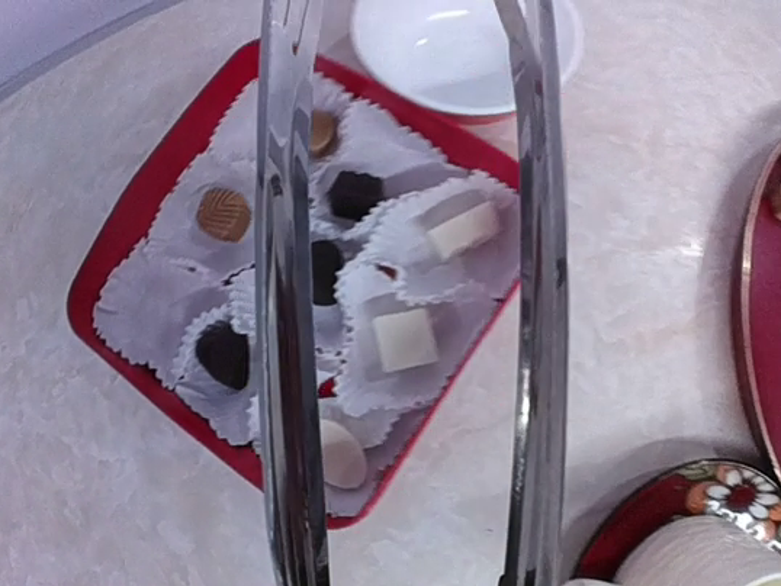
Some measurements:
Question: check: width of the white chocolate at <404, 337> < 5.2 centimetres?
A: Yes
B: No
Answer: A

Question: How far off is the flowered saucer at <728, 489> from the white chocolate at <404, 337>?
A: 20.0 centimetres
B: 43.7 centimetres
Answer: A

